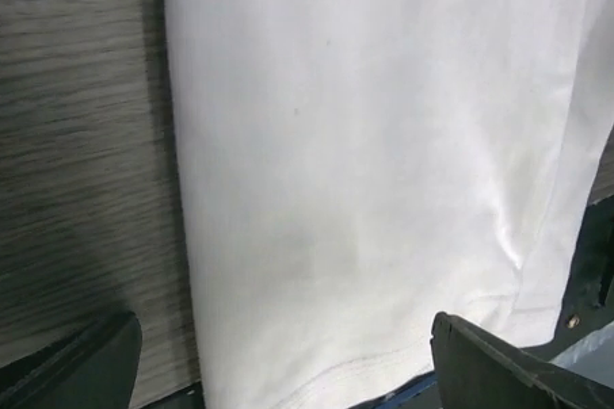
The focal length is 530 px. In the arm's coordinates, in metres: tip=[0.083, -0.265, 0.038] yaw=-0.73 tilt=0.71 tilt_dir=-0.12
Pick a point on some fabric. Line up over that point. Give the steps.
Fabric: at (397, 98)
Going straight down, the gripper lands at: (261, 303)
Error right in the picture ≈ 0.056 m
Error up in the picture ≈ 0.053 m
Picture right, in the arm's axes = (cos(yaw), sin(yaw)) = (cos(-0.73), sin(-0.73)) = (0.745, -0.667)
Picture up, in the arm's axes = (-sin(yaw), cos(yaw)) = (0.667, 0.745)
Move = error right × picture right + error up × picture up = 0.056 × (0.745, -0.667) + 0.053 × (0.667, 0.745) = (0.077, 0.002) m
Target = tip + move = (0.083, -0.265) + (0.077, 0.002) = (0.160, -0.263) m
Distance to move = √(0.077² + 0.002²) = 0.077 m
Lined up already (within 0.02 m)? 0.077 ≥ 0.02, so no
